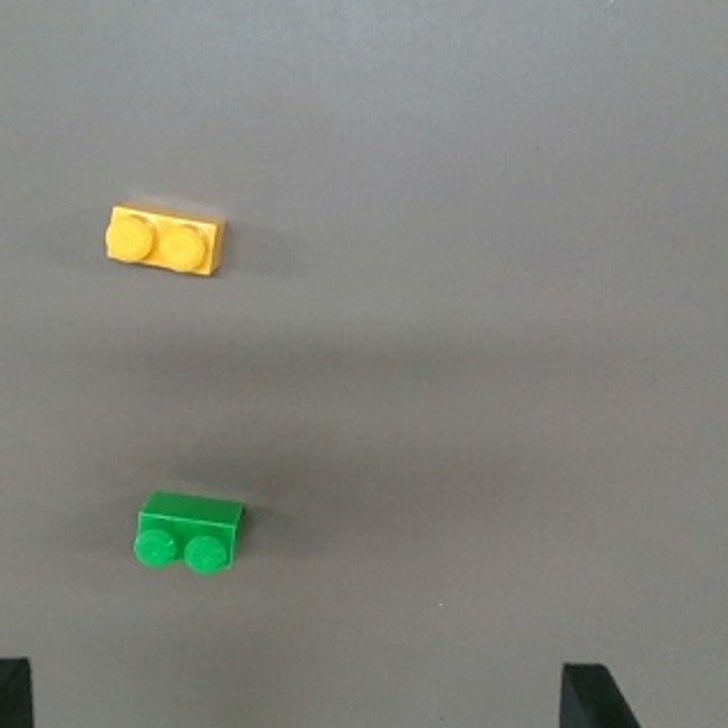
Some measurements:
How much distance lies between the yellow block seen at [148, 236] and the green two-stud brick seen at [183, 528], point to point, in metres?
Best guess: 0.19 metres.
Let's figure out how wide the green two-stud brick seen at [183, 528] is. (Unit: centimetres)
Roughly 6 centimetres.
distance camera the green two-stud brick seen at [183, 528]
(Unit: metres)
I'd say 0.57 metres.
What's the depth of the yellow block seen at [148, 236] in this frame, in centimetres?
Maybe 53 centimetres.
